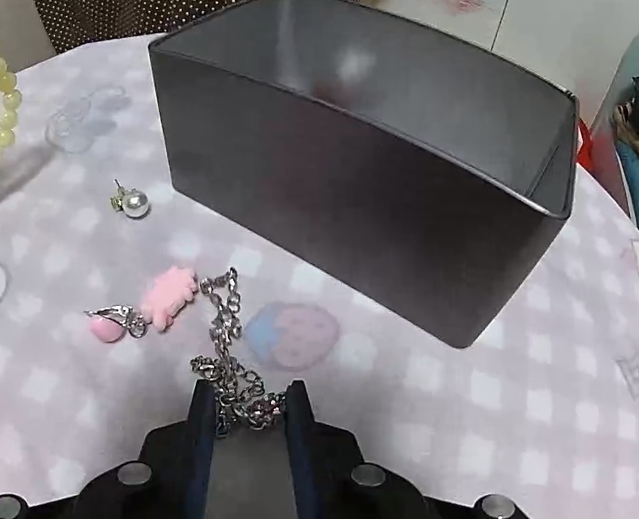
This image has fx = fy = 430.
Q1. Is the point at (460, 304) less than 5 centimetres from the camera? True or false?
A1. false

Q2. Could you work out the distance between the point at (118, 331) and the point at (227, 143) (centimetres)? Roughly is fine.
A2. 7 centimetres

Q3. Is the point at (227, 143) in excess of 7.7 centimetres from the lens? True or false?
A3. true

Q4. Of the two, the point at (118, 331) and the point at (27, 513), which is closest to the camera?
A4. the point at (27, 513)

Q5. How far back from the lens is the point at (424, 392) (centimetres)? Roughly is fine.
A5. 14 centimetres

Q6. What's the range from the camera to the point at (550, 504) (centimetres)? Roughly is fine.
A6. 11 centimetres

